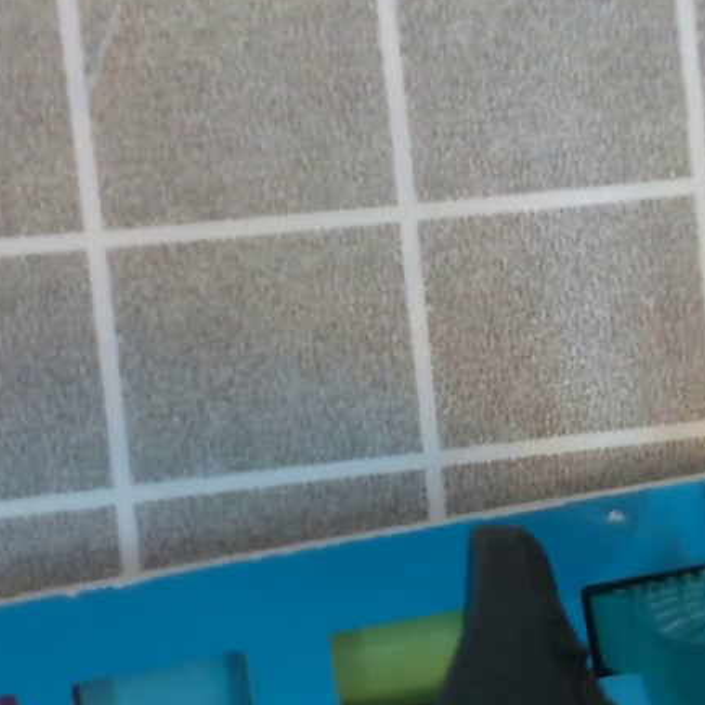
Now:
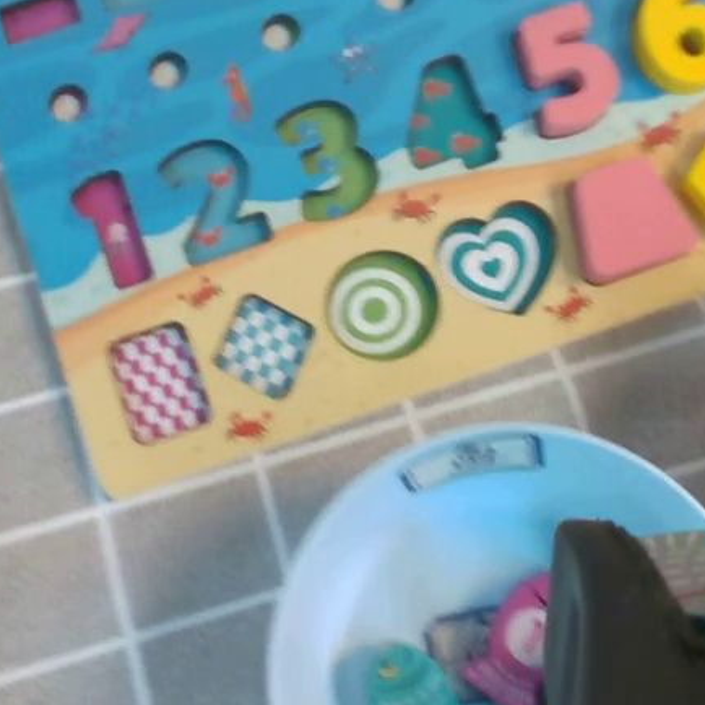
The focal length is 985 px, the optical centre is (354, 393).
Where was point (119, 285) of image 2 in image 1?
out of view
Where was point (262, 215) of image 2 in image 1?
out of view
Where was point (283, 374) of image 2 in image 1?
out of view
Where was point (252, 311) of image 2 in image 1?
out of view
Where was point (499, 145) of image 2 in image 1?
out of view
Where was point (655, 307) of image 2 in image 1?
out of view
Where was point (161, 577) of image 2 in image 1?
out of view
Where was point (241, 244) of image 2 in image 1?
out of view
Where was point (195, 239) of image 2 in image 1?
out of view
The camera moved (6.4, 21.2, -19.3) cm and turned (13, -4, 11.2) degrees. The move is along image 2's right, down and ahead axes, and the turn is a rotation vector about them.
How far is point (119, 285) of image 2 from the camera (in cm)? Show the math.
Same point in image 1: out of view, so can't triangulate
Estimated depth ~ 32.8 cm
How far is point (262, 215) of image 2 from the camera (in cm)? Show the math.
Same point in image 1: out of view, so can't triangulate
Estimated depth ~ 33.5 cm
